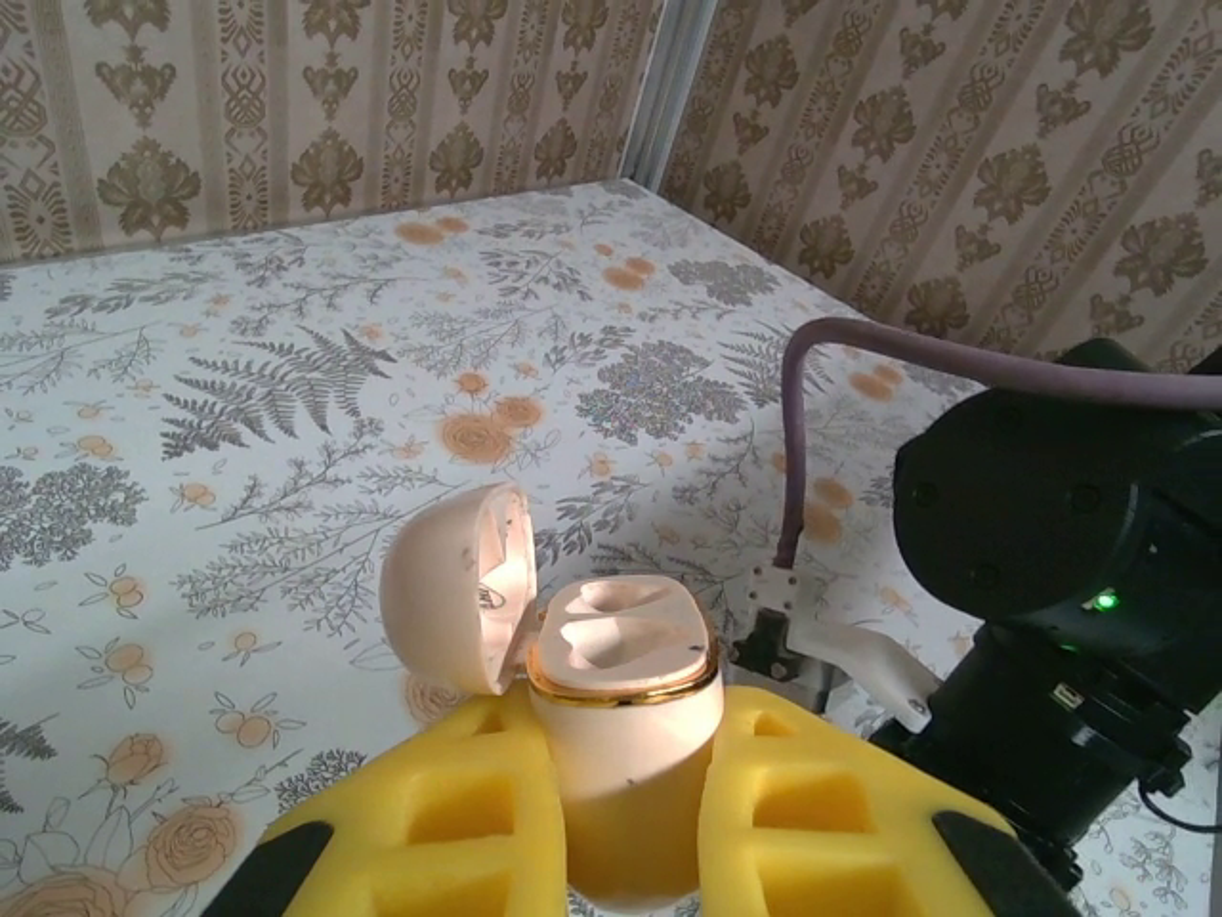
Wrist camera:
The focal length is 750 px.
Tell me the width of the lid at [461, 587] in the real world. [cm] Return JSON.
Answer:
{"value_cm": 2.0}
